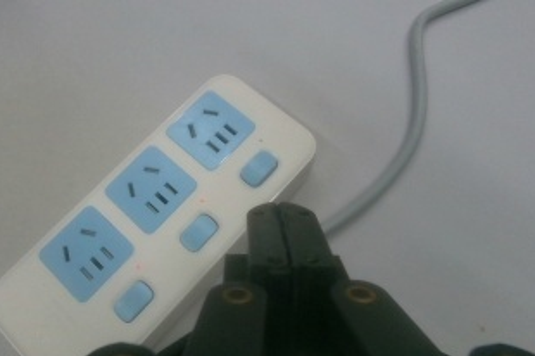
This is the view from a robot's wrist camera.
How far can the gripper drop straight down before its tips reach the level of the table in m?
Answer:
0.087 m
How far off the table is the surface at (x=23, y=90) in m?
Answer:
0.000 m
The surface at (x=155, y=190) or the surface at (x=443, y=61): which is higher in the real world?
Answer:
the surface at (x=155, y=190)
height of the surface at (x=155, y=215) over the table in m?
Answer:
0.029 m
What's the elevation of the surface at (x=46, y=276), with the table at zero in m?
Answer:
0.029 m
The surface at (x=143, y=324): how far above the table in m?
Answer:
0.029 m
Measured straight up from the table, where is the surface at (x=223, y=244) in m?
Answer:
0.028 m
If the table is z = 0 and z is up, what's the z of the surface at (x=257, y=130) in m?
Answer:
0.028 m
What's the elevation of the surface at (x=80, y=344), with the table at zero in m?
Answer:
0.029 m
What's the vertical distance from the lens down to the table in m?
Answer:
0.197 m
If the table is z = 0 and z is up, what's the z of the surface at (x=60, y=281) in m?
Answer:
0.029 m
